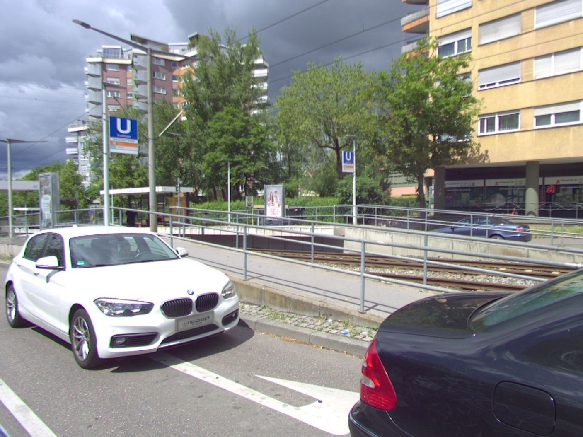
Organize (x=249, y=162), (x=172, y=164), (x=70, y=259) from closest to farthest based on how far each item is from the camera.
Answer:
(x=70, y=259)
(x=249, y=162)
(x=172, y=164)

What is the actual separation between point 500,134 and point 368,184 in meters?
8.98

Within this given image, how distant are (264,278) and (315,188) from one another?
1659 inches

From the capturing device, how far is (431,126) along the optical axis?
2312cm

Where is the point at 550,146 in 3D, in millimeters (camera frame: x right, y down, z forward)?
(14538, -3936, 22405)

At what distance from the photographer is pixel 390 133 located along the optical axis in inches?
983

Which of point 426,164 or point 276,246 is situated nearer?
point 276,246

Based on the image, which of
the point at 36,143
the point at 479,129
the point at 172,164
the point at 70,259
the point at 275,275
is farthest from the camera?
the point at 172,164

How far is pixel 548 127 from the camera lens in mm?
22523

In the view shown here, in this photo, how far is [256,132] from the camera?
1986 inches

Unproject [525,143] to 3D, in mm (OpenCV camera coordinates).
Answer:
(13645, -4232, 23425)

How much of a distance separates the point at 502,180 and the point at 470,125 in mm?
5410

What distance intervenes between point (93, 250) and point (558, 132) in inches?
949

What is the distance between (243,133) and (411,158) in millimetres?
32416

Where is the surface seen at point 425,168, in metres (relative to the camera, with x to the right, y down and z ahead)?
(8.45, -3.04, 25.52)

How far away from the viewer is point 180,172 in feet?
176

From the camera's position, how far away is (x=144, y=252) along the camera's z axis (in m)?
5.91

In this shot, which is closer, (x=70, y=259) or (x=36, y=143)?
(x=70, y=259)

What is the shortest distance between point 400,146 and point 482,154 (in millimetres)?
5698

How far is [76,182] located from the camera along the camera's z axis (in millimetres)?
72323

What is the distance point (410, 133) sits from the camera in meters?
24.6

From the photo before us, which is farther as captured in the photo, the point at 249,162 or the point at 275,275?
the point at 249,162

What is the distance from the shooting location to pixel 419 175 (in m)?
25.8
